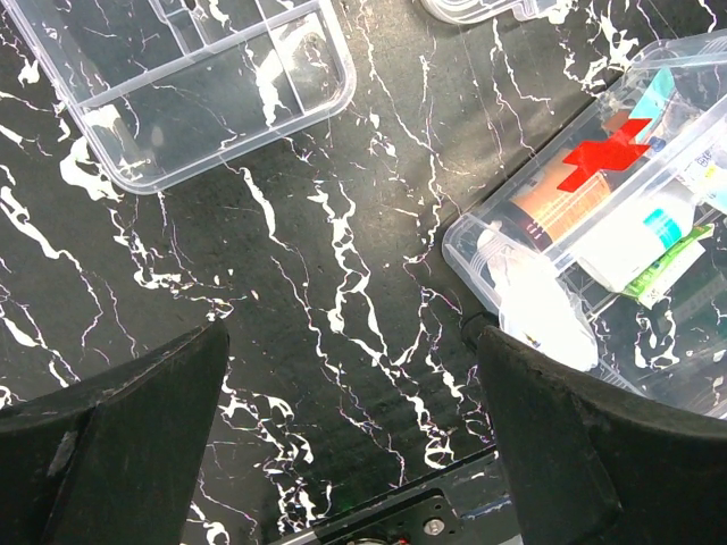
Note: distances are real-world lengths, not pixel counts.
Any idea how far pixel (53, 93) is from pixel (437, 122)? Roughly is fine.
24cm

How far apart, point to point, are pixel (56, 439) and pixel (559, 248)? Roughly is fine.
20cm

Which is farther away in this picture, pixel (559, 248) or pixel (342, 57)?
pixel (342, 57)

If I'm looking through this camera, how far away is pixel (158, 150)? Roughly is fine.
28cm

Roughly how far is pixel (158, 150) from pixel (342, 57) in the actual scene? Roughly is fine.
13cm

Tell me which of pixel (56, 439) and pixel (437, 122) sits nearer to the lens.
pixel (56, 439)

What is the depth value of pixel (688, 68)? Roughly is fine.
25cm

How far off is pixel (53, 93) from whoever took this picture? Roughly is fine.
26cm

